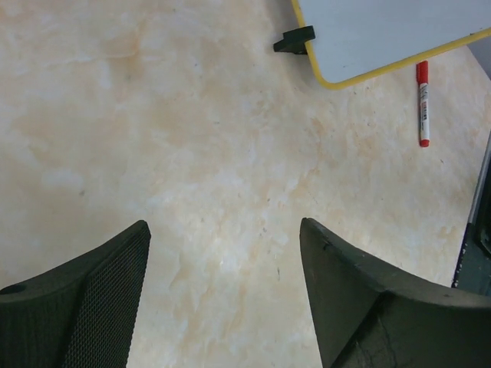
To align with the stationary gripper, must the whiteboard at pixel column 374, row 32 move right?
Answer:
no
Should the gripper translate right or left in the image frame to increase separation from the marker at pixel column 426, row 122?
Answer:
left
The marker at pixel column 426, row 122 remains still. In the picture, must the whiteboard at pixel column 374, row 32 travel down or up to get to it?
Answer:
down
